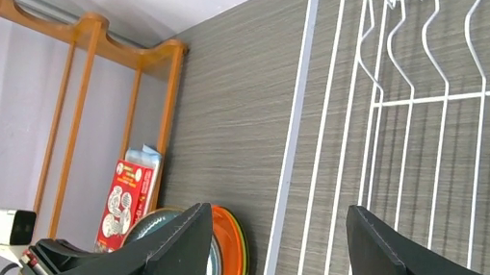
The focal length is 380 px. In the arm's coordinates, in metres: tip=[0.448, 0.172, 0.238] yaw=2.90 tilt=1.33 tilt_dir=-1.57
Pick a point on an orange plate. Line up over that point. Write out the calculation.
Orange plate: pixel (223, 226)
Where the gripper would land: (472, 260)
Error right in the picture ~ -0.282 m
Error up in the picture ~ 0.061 m
Picture right, in the arm's axes = (cos(yaw), sin(yaw)) = (cos(2.90), sin(2.90)) = (-0.971, 0.239)
Picture up, in the arm's axes = (-sin(yaw), cos(yaw)) = (-0.239, -0.971)
Move = error right * picture right + error up * picture up = -0.282 * (-0.971, 0.239) + 0.061 * (-0.239, -0.971) = (0.259, -0.127) m
New position = tip + move = (0.448, 0.172) + (0.259, -0.127) = (0.707, 0.045) m
Length of the move = sqrt(0.259**2 + (-0.127)**2) = 0.288 m
Lined up before the move (within 0.02 m)? 0.288 >= 0.02, so no
